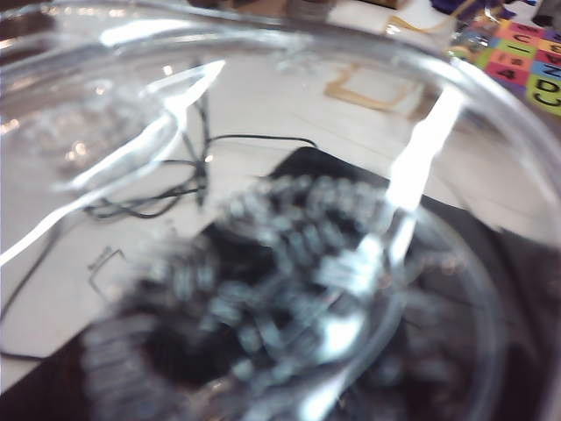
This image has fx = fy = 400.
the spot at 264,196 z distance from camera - 0.354 m.
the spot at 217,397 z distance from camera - 0.224 m.
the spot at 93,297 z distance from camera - 0.270 m.
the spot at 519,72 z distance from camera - 0.508 m.
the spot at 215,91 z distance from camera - 0.492 m.
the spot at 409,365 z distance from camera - 0.239 m.
